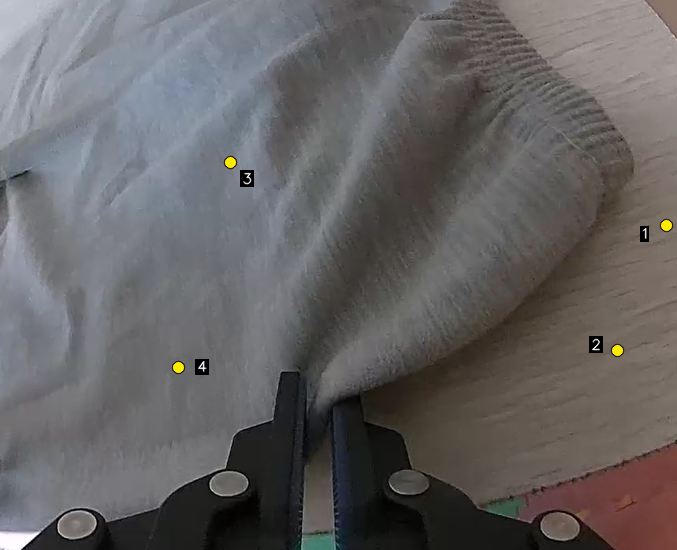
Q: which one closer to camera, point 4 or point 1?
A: point 1
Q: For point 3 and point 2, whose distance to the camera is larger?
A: point 3
